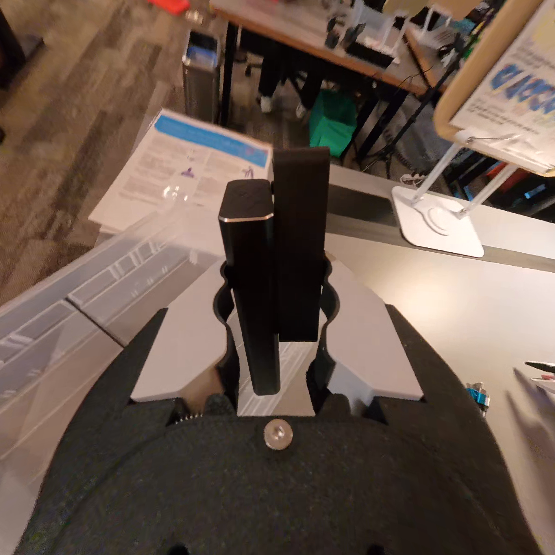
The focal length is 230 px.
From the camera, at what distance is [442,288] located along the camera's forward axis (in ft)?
1.52

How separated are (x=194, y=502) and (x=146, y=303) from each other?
299mm

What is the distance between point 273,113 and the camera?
6.655 ft

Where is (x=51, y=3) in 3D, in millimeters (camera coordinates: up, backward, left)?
(2120, -1798, 1742)

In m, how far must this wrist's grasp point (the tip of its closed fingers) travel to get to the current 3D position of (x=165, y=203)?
0.29

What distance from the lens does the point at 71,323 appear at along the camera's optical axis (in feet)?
0.79

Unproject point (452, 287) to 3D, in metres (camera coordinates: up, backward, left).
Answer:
(-0.020, -0.472, -0.355)

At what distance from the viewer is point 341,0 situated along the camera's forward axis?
5.009 feet

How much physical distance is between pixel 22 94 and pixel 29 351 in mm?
2103

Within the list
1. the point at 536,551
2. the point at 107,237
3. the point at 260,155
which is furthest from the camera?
the point at 260,155

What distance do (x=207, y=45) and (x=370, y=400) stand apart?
2.20 meters

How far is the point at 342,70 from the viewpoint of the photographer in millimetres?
1293

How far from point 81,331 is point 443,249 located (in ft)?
2.11

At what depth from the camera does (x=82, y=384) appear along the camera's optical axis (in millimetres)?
248

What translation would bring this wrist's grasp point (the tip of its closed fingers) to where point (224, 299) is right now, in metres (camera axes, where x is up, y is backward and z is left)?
(-0.026, 0.051, 0.023)

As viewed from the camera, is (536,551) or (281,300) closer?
(536,551)

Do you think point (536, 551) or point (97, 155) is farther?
point (97, 155)

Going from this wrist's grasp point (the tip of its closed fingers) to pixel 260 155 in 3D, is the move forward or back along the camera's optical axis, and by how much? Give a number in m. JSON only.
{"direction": "forward", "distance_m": 0.316}

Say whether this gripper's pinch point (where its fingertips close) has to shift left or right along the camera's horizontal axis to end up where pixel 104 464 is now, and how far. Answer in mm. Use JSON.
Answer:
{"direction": "left", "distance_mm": 37}

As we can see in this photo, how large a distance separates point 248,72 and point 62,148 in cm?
169.3

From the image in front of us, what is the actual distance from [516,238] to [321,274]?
792mm

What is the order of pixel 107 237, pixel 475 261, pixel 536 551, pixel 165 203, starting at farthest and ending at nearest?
pixel 475 261 > pixel 165 203 > pixel 107 237 > pixel 536 551

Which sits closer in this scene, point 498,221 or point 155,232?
point 155,232

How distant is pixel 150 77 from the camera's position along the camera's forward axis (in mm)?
1763

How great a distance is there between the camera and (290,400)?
0.983ft

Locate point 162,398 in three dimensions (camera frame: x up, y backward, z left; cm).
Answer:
(-3.2, -6.1, 3.0)

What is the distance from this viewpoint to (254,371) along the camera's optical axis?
160 mm
